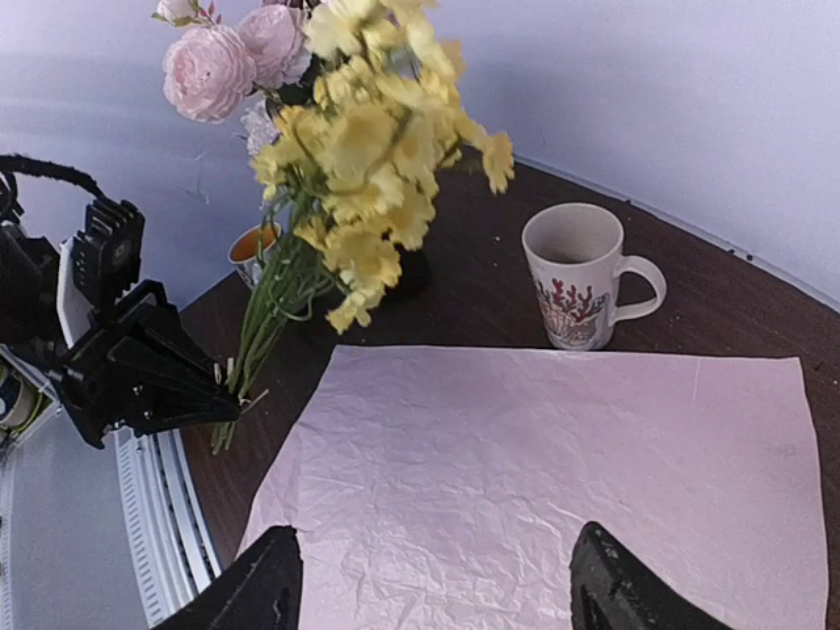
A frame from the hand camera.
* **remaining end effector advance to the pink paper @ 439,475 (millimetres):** 246
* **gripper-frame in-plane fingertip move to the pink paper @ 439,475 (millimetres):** right 9, down 218
